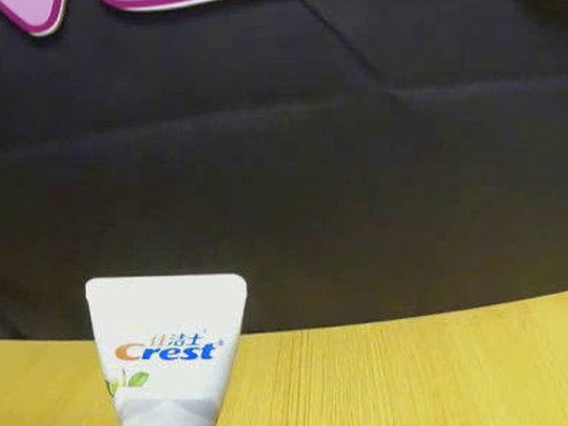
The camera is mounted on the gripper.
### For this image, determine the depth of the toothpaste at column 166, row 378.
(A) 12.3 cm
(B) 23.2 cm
(A) 12.3 cm

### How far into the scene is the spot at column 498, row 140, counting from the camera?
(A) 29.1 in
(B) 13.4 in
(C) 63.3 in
(B) 13.4 in

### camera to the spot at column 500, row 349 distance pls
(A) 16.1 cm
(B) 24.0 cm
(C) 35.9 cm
(C) 35.9 cm

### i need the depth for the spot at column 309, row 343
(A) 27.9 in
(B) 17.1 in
(B) 17.1 in

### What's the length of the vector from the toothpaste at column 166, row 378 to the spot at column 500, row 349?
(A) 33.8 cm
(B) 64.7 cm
(A) 33.8 cm

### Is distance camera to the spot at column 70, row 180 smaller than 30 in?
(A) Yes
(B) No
(A) Yes

